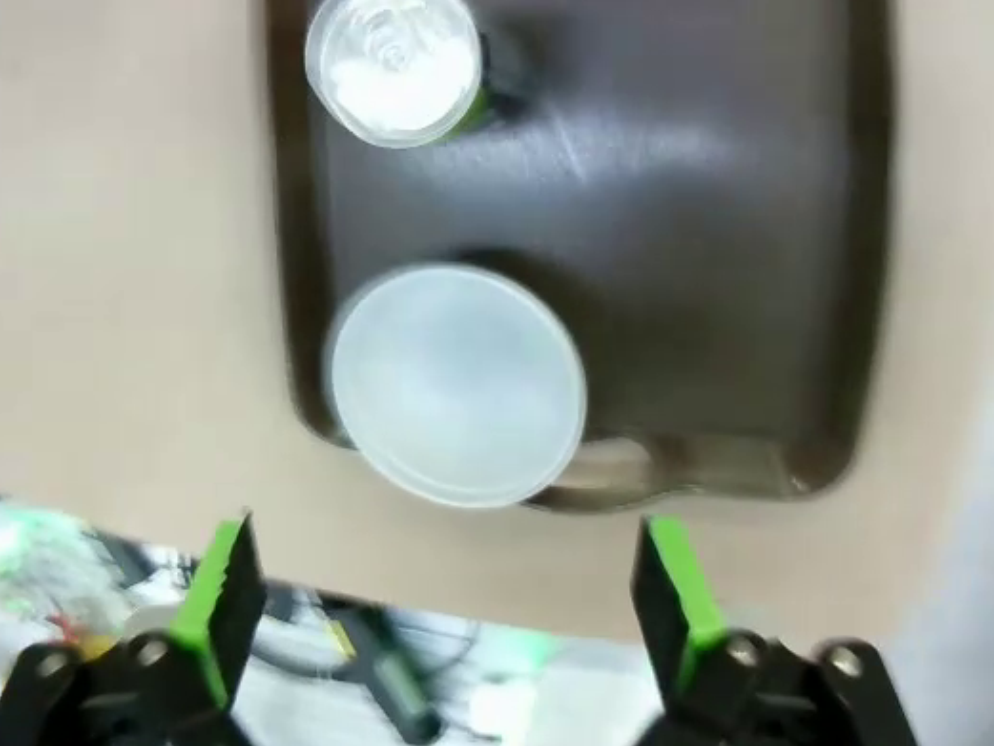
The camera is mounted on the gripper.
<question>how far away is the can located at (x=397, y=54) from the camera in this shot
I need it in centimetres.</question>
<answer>19.5 centimetres</answer>
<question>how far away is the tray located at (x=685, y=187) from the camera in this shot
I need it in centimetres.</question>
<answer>29.2 centimetres</answer>
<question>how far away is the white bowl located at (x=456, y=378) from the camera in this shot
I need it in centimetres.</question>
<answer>33.9 centimetres</answer>
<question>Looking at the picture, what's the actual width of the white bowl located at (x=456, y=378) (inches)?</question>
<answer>4.7 inches</answer>
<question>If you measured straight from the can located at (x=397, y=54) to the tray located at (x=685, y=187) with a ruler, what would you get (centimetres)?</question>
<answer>15.9 centimetres</answer>
